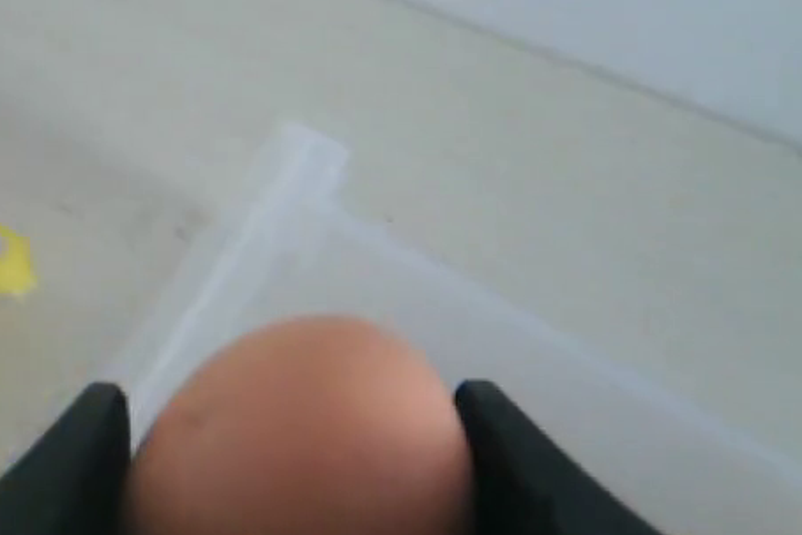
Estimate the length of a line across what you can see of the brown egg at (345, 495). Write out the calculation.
Actual span ≈ 3.9 cm
Opposite edges: (124, 495), (470, 495)
Span in pixels = 470 - 124 = 346 px
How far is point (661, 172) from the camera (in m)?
0.34
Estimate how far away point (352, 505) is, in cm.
8.9
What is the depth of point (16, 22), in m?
0.34
